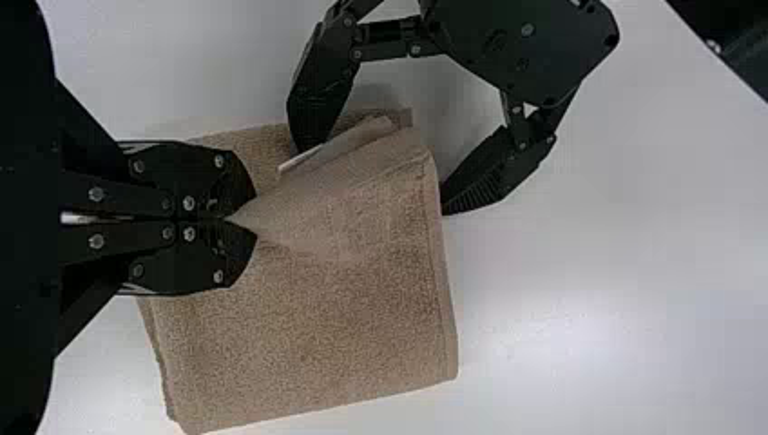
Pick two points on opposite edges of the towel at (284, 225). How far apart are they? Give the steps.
Actual size ≈ 18.9 cm
Endpoints: (269, 125), (314, 409)
Size in pixels = √((314 - 269)² + (409 - 125)²) = 288 px
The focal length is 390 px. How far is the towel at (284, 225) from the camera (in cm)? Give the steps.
Distance = focal length × actual size / size in pixels = 390 × 18.9 / 288 = 25.6 cm
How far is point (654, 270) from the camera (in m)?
0.341
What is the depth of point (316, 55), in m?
0.192
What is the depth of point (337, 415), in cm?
32.2
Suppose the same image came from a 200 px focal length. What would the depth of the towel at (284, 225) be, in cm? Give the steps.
Distance = focal length × actual size / size in pixels = 200 × 18.9 / 288 = 13.1 cm
